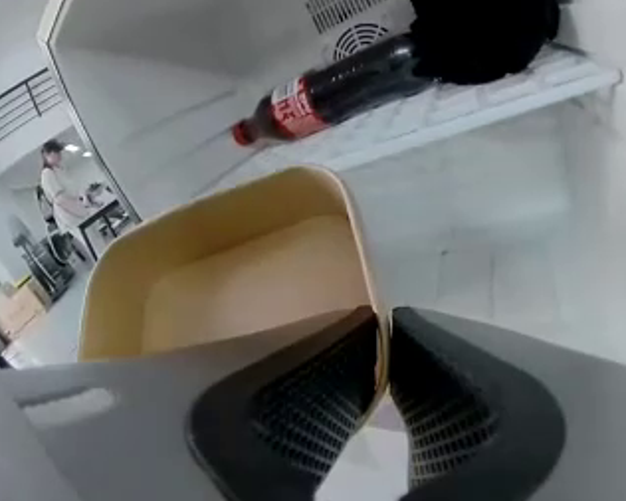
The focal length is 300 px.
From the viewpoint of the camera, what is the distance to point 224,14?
294 millimetres

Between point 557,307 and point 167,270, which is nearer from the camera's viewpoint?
point 167,270

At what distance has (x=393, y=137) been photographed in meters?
0.165

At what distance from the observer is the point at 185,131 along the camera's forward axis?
303 mm

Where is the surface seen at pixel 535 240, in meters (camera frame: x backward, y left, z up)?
(-0.290, -0.255, -0.002)

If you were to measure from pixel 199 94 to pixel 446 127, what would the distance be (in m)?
0.290

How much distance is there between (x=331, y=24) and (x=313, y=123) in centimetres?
11.9

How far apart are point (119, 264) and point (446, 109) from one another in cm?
22.5

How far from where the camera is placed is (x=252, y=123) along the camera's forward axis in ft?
1.063

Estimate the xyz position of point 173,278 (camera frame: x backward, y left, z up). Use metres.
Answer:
(-0.195, 0.088, -0.020)

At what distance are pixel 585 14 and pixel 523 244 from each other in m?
0.274

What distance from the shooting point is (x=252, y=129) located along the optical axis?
0.332 meters

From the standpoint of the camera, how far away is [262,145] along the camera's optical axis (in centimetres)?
34.6

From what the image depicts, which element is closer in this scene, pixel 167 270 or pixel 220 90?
pixel 167 270

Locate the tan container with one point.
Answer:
(224,280)

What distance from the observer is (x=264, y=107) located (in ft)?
0.956

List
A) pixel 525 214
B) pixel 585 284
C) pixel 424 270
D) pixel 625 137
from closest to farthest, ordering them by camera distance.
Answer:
pixel 625 137 < pixel 585 284 < pixel 525 214 < pixel 424 270

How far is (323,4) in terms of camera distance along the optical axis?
0.822ft
